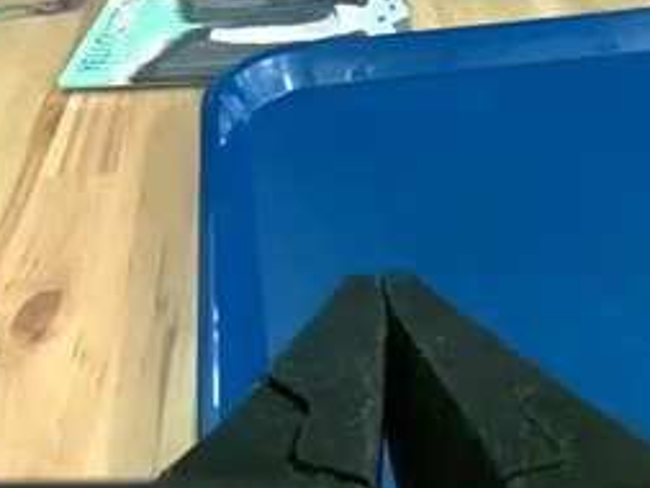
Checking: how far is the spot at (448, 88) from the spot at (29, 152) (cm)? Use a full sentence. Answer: The 3D distance between the spot at (448, 88) and the spot at (29, 152) comes to 23.2 centimeters.
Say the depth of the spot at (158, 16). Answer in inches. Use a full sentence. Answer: The camera sees the spot at (158, 16) at a depth of 22.4 inches.
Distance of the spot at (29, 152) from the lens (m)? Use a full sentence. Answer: The spot at (29, 152) sits 0.436 meters from the camera.
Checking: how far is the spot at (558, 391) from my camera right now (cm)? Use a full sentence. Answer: The spot at (558, 391) has a depth from the camera of 7.4 centimeters.
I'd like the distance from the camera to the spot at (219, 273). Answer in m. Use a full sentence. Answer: The z-distance from the camera to the spot at (219, 273) is 0.319 meters.
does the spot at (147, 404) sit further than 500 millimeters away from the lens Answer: no
